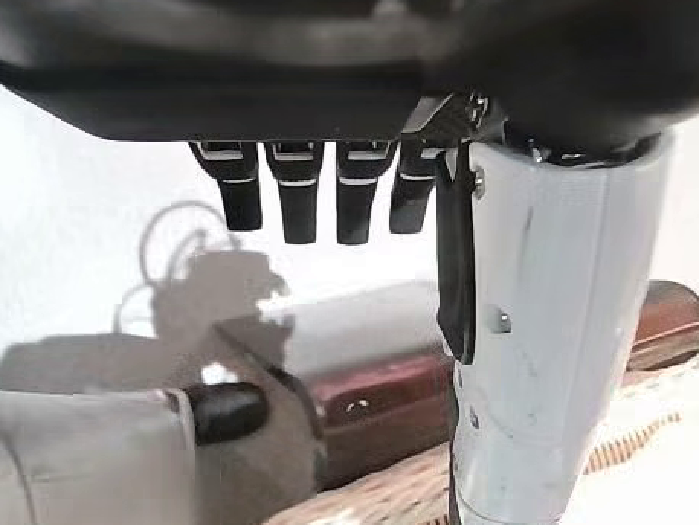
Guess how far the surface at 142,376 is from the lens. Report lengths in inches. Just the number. 14.3
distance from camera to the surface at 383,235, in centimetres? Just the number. 43.1
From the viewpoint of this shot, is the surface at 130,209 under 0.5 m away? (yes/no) yes
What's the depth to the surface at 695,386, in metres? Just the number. 0.190
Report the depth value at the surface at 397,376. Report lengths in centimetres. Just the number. 20.9
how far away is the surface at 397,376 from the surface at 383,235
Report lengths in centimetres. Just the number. 23.3
